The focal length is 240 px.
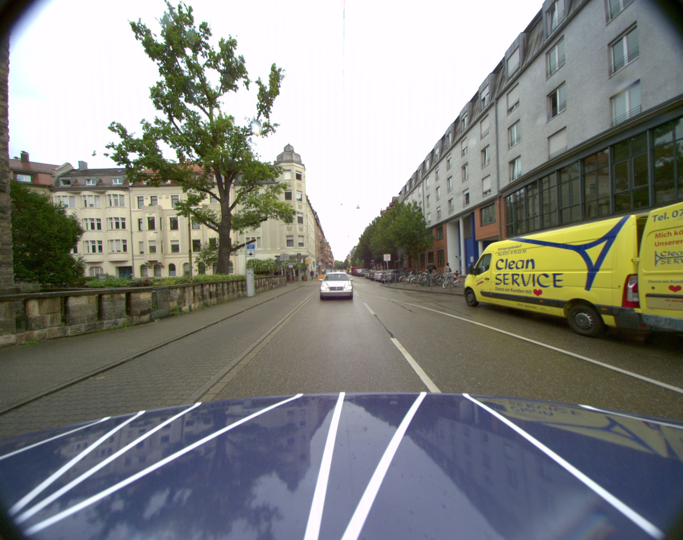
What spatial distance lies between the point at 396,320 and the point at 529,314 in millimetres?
3578

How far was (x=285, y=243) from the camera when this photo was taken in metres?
37.4

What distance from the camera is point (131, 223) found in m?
37.8

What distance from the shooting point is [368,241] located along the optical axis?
56.0m

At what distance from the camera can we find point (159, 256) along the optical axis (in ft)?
122

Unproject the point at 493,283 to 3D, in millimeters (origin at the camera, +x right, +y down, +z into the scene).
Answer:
(5022, 348, 8019)

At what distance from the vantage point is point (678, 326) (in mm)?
3671

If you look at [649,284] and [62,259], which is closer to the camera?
[649,284]

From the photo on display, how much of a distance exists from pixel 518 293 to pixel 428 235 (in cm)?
3309

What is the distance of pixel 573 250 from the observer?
5.38 meters

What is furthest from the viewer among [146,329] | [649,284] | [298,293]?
[298,293]

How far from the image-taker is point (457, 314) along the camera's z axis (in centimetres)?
851

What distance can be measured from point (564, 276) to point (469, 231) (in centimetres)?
2501

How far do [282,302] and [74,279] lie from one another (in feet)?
31.5

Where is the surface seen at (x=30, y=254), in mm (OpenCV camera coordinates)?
(-12419, -712, 9550)

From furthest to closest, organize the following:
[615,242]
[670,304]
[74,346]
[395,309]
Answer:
[395,309] → [74,346] → [615,242] → [670,304]

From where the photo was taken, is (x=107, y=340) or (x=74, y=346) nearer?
(x=74, y=346)

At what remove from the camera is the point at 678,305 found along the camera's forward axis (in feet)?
12.0

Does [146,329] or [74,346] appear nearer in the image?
[74,346]

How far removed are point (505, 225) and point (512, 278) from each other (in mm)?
16329

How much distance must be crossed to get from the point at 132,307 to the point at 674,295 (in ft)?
37.9

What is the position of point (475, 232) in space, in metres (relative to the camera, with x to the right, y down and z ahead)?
(14.17, -4.30, 25.68)

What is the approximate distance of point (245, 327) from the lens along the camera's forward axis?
718cm
